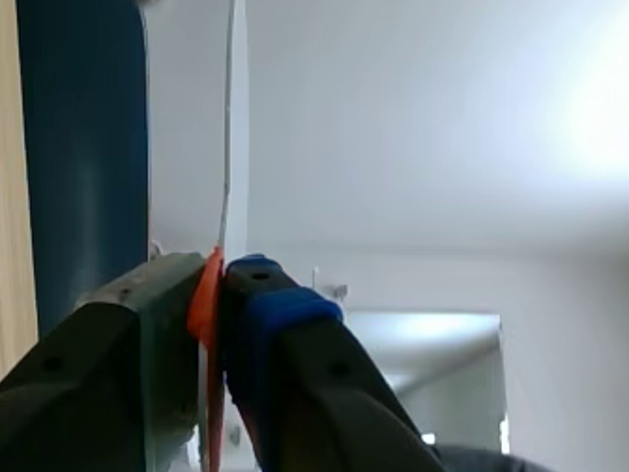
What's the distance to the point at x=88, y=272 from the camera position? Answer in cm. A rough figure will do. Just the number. 60
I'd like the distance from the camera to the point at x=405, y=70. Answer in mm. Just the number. 1772
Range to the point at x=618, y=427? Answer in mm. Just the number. 2698
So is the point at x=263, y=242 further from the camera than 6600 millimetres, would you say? No
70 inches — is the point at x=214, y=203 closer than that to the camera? No
